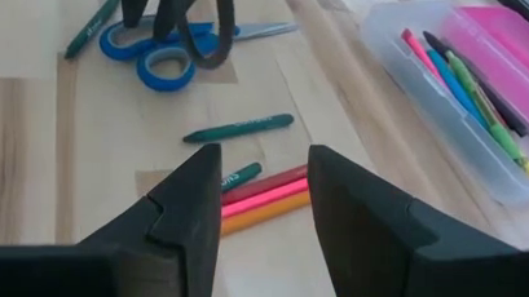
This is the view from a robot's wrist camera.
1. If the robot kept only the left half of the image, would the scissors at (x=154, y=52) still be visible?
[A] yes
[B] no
A
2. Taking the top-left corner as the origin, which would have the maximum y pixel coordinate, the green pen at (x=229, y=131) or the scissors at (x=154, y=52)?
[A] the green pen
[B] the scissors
A
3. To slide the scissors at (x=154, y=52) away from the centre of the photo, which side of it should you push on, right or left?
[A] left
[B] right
B
